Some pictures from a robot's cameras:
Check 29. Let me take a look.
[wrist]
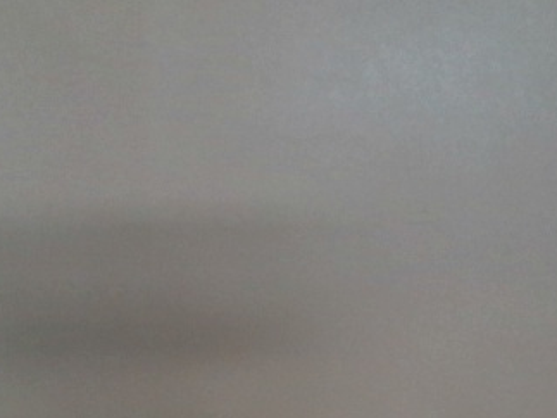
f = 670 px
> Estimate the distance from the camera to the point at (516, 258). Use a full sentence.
The point at (516, 258) sits 59.4 centimetres from the camera.
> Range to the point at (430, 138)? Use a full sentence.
Along the camera's viewing axis, the point at (430, 138) is 58.7 centimetres out.
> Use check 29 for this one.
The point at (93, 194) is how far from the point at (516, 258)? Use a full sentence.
A straight line from the point at (516, 258) to the point at (93, 194) would be 38.5 centimetres long.
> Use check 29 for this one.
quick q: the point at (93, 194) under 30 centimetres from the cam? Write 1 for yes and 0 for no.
0
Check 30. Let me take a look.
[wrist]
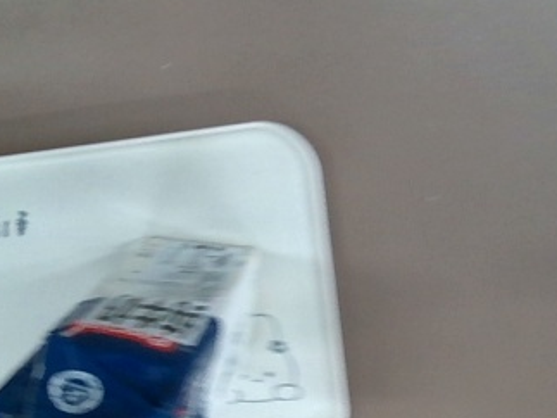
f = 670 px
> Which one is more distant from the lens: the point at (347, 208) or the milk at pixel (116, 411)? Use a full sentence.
Comparing the milk at pixel (116, 411) and the point at (347, 208), the more distant object is the point at (347, 208).
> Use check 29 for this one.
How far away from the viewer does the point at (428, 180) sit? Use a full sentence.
The point at (428, 180) has a depth from the camera of 59.0 centimetres.
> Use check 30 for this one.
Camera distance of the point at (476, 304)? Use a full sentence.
The distance from the camera to the point at (476, 304) is 40.5 centimetres.
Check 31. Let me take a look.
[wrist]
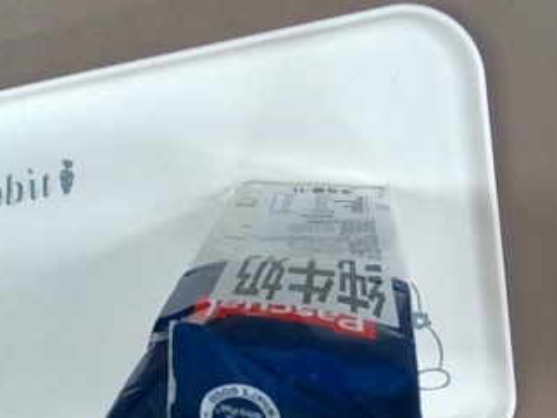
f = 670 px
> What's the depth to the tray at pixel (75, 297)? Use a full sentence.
In camera coordinates, the tray at pixel (75, 297) has a depth of 32.9 centimetres.
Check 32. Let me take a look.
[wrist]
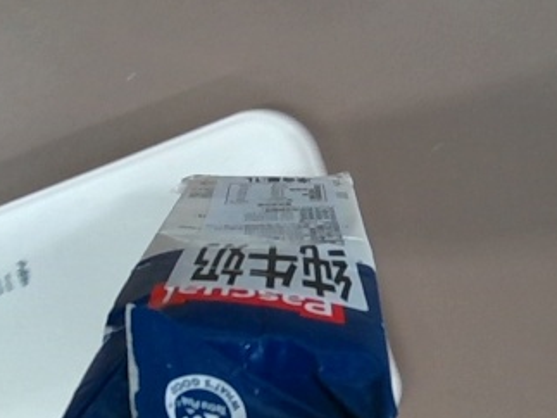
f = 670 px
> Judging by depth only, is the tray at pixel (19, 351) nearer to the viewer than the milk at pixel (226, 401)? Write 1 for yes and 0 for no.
0
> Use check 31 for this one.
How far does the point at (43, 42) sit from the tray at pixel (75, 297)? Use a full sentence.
The distance from the tray at pixel (75, 297) to the point at (43, 42) is 12.1 centimetres.
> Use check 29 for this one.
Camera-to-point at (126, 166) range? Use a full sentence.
The z-distance from the camera to the point at (126, 166) is 60.4 centimetres.
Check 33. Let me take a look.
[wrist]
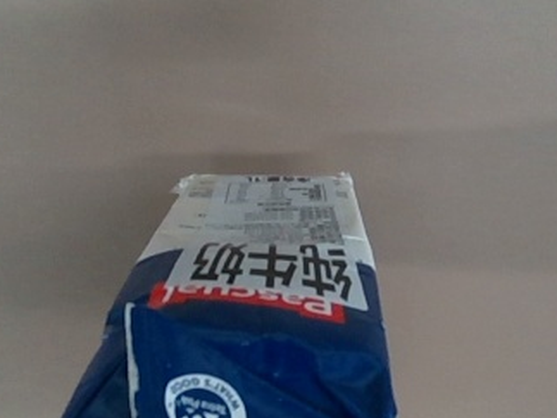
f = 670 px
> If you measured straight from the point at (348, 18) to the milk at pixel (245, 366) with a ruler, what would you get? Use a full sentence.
The Euclidean distance from the point at (348, 18) to the milk at pixel (245, 366) measures 24.5 centimetres.
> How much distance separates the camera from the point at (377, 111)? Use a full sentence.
From the lens, the point at (377, 111) is about 35.5 centimetres away.
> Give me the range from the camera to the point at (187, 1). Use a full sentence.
Along the camera's viewing axis, the point at (187, 1) is 34.2 centimetres out.
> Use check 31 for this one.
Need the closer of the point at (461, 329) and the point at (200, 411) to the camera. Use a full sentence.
Of the point at (461, 329) and the point at (200, 411), the lower depth value goes to the point at (200, 411).
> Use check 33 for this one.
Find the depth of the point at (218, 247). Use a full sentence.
The distance from the camera to the point at (218, 247) is 19.5 centimetres.
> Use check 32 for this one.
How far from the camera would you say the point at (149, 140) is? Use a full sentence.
The estimated depth of the point at (149, 140) from the camera is 38.1 centimetres.
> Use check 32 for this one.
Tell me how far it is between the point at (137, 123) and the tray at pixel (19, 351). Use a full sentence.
Measured point to point, the point at (137, 123) and the tray at pixel (19, 351) are 16.6 centimetres apart.
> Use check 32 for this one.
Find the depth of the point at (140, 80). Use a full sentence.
Looking through the camera, the point at (140, 80) is about 37.1 centimetres away.
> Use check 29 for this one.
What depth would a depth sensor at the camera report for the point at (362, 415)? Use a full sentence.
Seen from the camera, the point at (362, 415) lies at a depth of 61.8 centimetres.
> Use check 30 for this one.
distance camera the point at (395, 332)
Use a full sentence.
The point at (395, 332) is at a depth of 41.6 centimetres.
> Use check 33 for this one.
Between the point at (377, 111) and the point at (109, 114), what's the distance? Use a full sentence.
The distance from the point at (377, 111) to the point at (109, 114) is 14.4 centimetres.
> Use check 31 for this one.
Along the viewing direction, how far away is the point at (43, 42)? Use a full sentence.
The depth at the point at (43, 42) is 30.4 centimetres.
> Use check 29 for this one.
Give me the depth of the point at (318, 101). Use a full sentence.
The point at (318, 101) is at a depth of 58.8 centimetres.
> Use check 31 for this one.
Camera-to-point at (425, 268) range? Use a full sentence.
From where the picture was taken, the point at (425, 268) is about 30.7 centimetres away.
